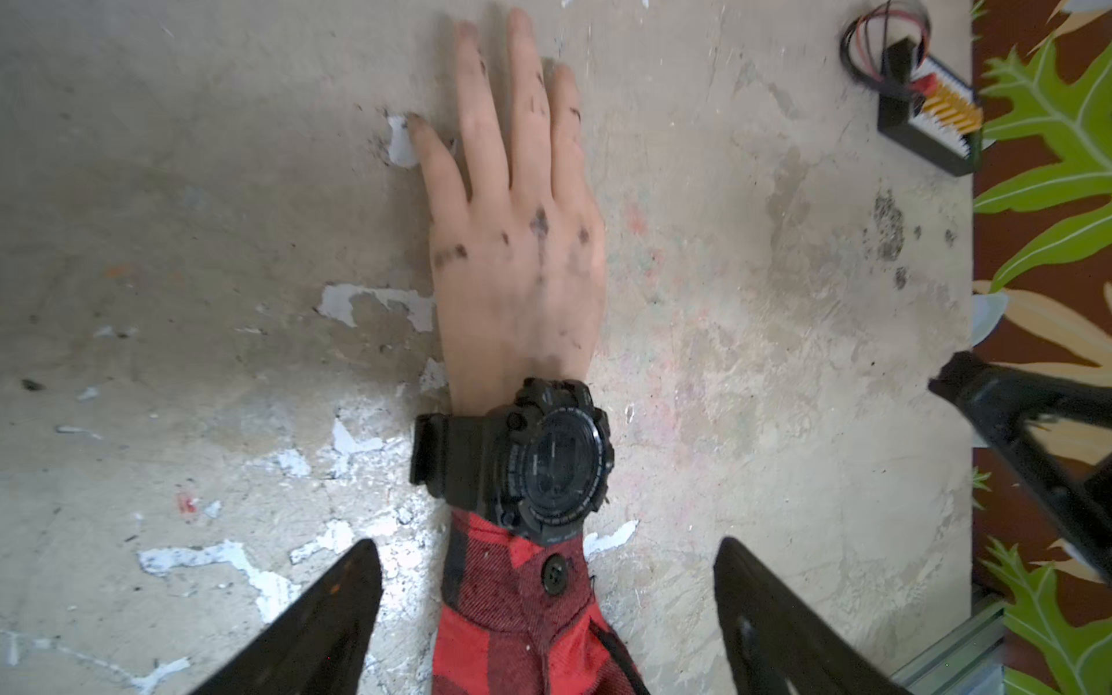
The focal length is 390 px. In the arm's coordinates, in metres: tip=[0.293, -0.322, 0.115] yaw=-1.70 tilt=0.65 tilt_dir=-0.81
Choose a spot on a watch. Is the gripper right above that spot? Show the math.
Watch: at (542, 464)
Spot straight below the gripper: (506, 509)
Error right in the image: about 0.014 m
Error up in the image: about 0.012 m
Image right, in the arm's axes = (cos(yaw), sin(yaw)) = (cos(-1.70), sin(-1.70)) = (-0.129, -0.992)
Image up, in the arm's axes = (-sin(yaw), cos(yaw)) = (0.992, -0.129)
Move = error right * image right + error up * image up = 0.014 * (-0.129, -0.992) + 0.012 * (0.992, -0.129) = (0.010, -0.015) m
Target = tip + move = (0.293, -0.322) + (0.010, -0.015) = (0.303, -0.337) m
Distance to move = sqrt(0.010^2 + (-0.015)^2) = 0.018 m
Lined up (within 0.02 m)? 0.018 < 0.02, so yes
